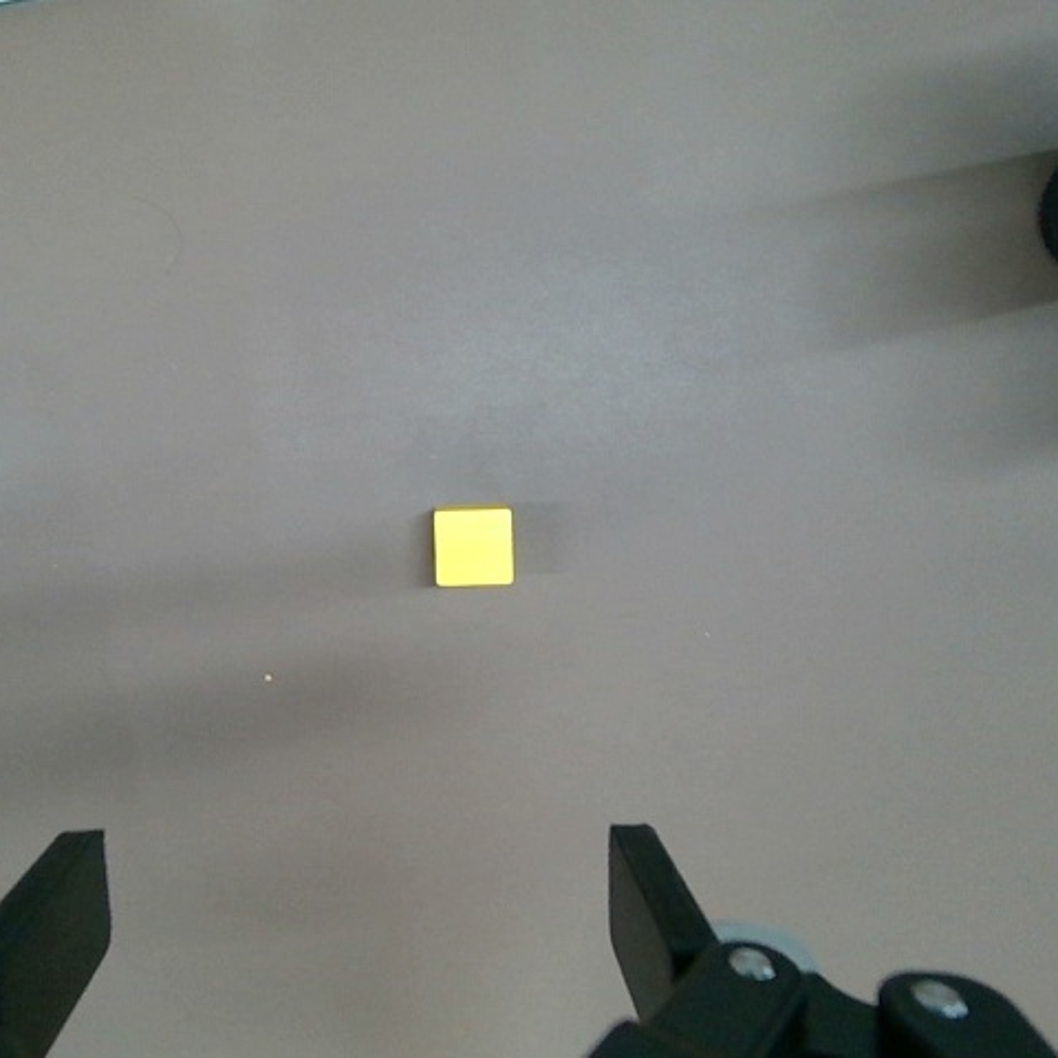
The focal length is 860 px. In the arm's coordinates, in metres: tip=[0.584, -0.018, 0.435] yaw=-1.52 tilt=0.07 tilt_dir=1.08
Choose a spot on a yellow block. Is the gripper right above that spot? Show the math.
Yellow block: at (472, 547)
Spot straight below the gripper: (429, 565)
Error right in the picture ≈ 0.030 m
Error up in the picture ≈ 0.016 m
Picture right, in the arm's axes = (cos(yaw), sin(yaw)) = (cos(-1.52), sin(-1.52)) = (0.051, -0.999)
Picture up, in the arm's axes = (-sin(yaw), cos(yaw)) = (0.999, 0.051)
Move = error right × picture right + error up × picture up = 0.030 × (0.051, -0.999) + 0.016 × (0.999, 0.051) = (0.018, -0.029) m
New position = tip + move = (0.584, -0.018) + (0.018, -0.029) = (0.602, -0.047) m
Length of the move = √(0.018² + (-0.029)²) = 0.034 m
Lined up (within 0.02 m)? 0.034 ≥ 0.02, so no
